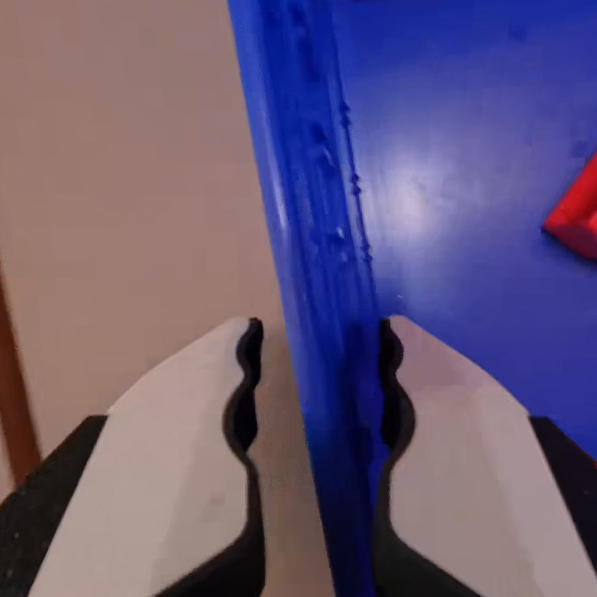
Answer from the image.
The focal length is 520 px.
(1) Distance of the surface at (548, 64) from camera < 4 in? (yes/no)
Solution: No.
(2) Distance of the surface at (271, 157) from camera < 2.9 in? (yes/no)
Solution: No.
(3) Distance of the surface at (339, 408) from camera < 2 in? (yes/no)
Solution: No.
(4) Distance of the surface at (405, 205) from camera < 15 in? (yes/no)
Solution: Yes.
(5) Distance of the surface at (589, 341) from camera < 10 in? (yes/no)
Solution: Yes.
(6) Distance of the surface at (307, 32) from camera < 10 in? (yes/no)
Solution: Yes.
